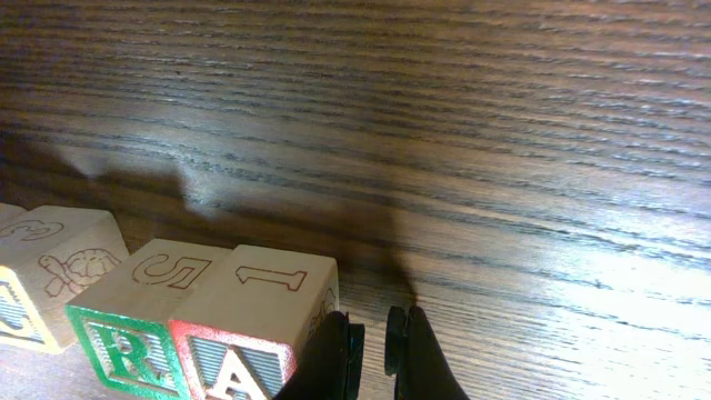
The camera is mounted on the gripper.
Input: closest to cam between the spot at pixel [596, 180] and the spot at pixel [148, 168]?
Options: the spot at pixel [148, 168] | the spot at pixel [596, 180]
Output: the spot at pixel [596, 180]
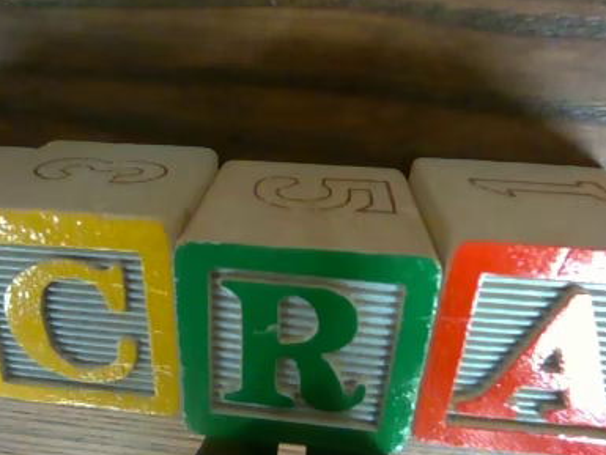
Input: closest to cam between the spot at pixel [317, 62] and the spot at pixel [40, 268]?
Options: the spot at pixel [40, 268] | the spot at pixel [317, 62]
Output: the spot at pixel [40, 268]
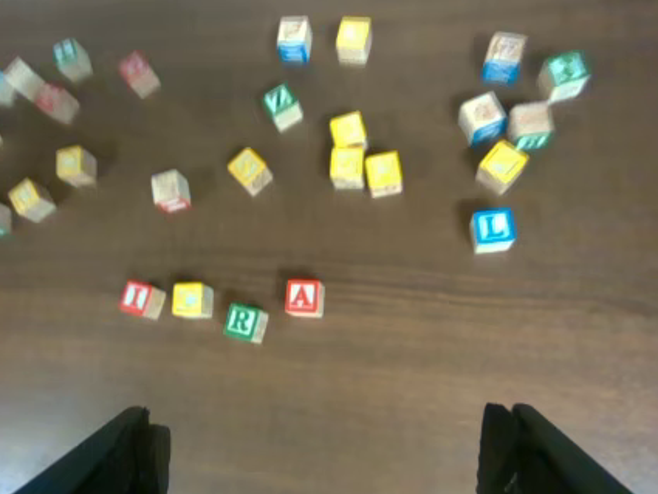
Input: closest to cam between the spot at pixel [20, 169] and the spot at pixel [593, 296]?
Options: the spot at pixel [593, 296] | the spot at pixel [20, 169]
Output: the spot at pixel [593, 296]
